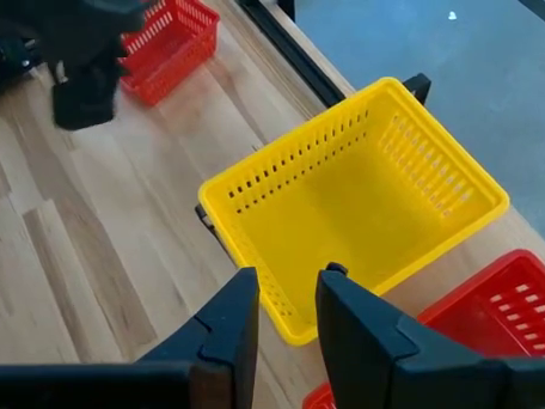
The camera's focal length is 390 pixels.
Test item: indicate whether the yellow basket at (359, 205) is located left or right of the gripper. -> Right.
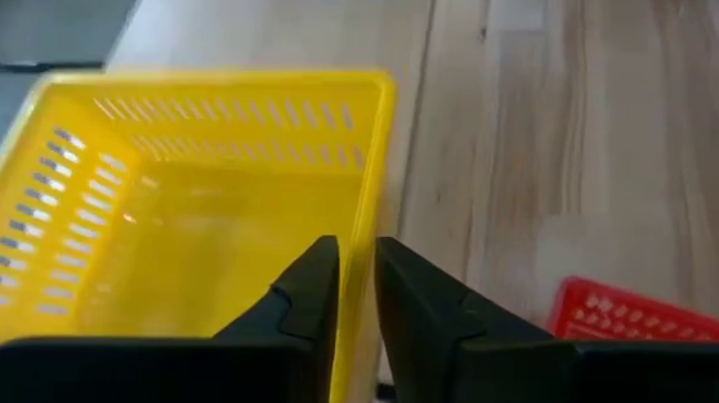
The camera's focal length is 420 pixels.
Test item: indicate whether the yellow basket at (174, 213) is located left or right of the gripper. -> Left.
